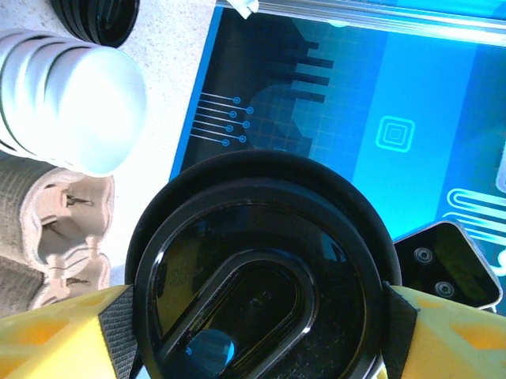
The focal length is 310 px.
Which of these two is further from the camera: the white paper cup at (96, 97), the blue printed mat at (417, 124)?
The blue printed mat.

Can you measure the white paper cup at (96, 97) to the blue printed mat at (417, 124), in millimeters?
About 687 mm.

